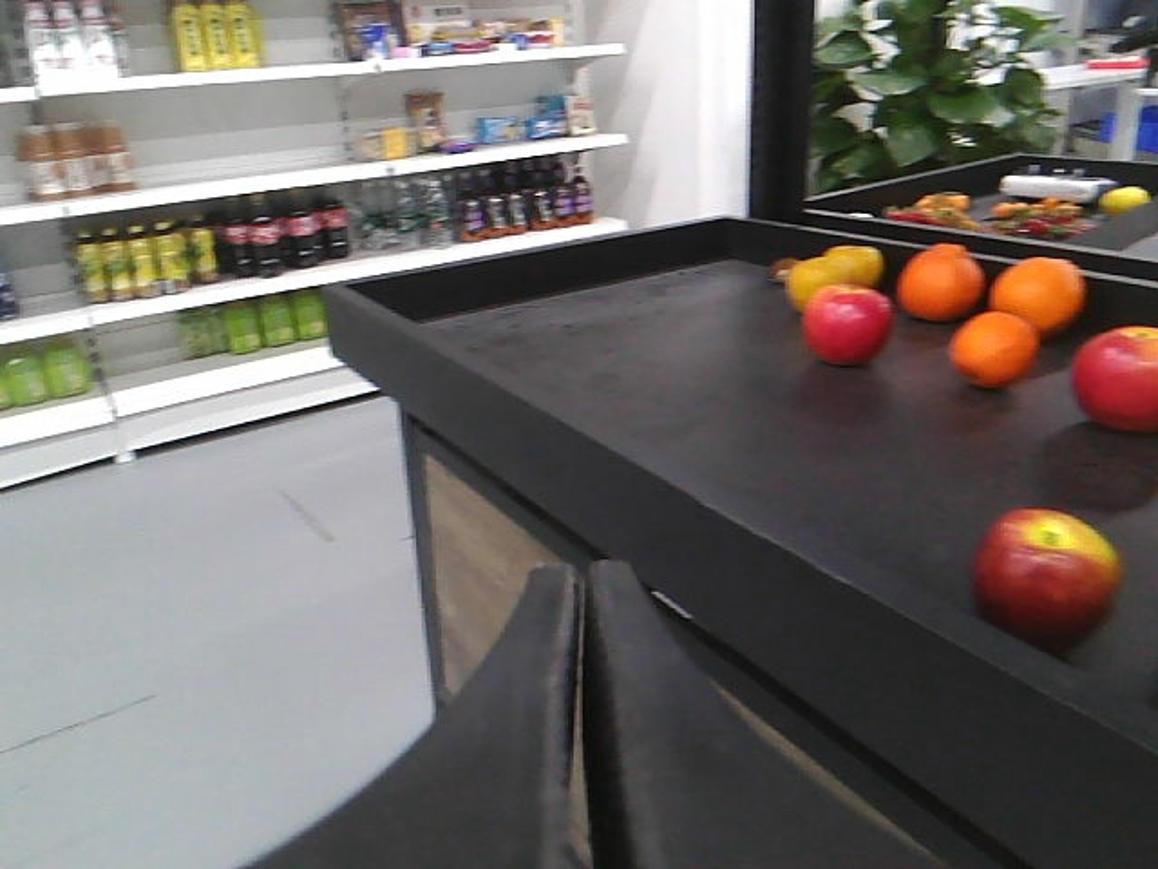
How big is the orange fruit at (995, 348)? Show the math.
Real size ≈ 7.5 cm
Edge pixels: (967, 320), (1022, 375)
Apparent size = √((1022 − 967)² + (375 − 320)²) = 78 px
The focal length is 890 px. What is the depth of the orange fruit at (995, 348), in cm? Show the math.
Depth = focal length × real size / apparent size = 890 × 7.5 / 78 = 85.6 cm
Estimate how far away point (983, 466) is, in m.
0.755
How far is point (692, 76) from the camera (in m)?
3.014
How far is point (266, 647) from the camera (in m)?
1.701
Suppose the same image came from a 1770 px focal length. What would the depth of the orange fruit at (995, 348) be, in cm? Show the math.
Depth = focal length × real size / apparent size = 1770 × 7.5 / 78 = 170.2 cm
